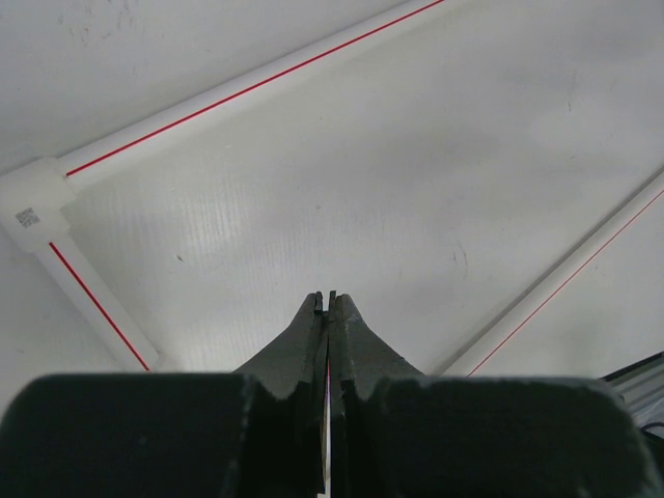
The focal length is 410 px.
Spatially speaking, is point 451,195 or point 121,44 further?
point 451,195

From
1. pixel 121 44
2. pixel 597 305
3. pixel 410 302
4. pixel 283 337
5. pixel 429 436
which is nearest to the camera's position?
pixel 429 436

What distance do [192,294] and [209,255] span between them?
0.035m

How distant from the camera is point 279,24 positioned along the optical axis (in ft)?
1.162

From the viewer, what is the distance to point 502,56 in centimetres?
47.5

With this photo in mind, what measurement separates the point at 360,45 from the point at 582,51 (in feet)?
1.149

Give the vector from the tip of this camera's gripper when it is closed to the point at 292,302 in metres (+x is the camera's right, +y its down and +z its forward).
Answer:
(-0.039, 0.027, 0.237)

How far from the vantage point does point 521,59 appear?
1.607 feet

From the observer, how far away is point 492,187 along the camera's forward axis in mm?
488

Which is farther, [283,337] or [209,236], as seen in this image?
[209,236]

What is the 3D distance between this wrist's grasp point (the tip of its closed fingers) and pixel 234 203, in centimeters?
22.9

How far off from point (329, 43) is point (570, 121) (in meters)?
0.363

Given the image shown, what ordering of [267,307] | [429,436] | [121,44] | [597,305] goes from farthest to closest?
[597,305]
[267,307]
[121,44]
[429,436]

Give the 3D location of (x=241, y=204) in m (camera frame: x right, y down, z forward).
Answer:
(-0.082, -0.044, 0.355)

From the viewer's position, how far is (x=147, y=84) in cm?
31.4

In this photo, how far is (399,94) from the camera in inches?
16.43

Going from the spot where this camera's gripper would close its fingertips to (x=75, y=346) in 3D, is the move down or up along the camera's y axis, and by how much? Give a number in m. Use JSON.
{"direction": "down", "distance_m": 0.052}

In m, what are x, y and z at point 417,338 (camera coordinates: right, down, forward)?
(0.092, 0.093, 0.458)

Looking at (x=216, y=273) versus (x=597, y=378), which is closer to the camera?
(x=216, y=273)

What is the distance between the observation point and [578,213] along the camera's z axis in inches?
22.25

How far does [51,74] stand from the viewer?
0.939ft

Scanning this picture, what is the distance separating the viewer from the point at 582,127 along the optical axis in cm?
55.3

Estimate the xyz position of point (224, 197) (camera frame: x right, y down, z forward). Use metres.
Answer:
(-0.095, -0.050, 0.349)

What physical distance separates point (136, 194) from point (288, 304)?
0.161 metres

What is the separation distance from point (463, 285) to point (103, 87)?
1.329 feet

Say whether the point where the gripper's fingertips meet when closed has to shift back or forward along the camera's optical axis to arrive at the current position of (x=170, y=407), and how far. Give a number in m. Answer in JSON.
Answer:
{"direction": "back", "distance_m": 0.117}

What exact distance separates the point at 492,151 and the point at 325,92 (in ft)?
0.733
